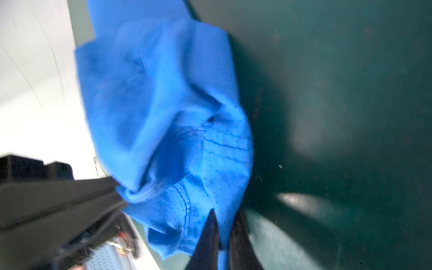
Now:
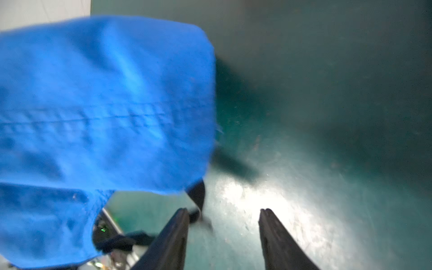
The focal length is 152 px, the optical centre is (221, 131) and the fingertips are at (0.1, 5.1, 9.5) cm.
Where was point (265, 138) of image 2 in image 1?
[269, 94]
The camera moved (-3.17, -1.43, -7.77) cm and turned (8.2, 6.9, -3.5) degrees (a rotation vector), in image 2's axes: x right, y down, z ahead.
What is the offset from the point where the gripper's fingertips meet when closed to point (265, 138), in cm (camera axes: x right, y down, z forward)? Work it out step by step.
In image 1: (269, 94)
Lens distortion: small
Without the rotation = (269, 94) rotated by (-8.2, -6.9, 3.5) degrees = (250, 119)
Shift in y = 119 − 138 = -19 px
Pixels from centre = 119 − 131 = -12 px
Depth = (focal length × move down − pixels from centre × move ahead) / shift = (152 × (-1.43) − (-12) × (-7.77)) / (-19) = (-217.36 − 93.24) / (-19) = -310.6 / (-19) = 16.3 cm
Right of the camera = (x − centre x) × depth / focal length = (265 − 221) × 16.3 / 152 = 4.7 cm
Down from the camera = (y − centre y) × depth / focal length = (138 − 131) × 16.3 / 152 = 0.8 cm
From the fingertips = (right, down, depth) − fingertips = (4.7, 0.8, 16.3) − (0.1, 5.1, 9.5) = (4.6, -4.3, 6.8) cm
Would closing now pinch that exact spot? no
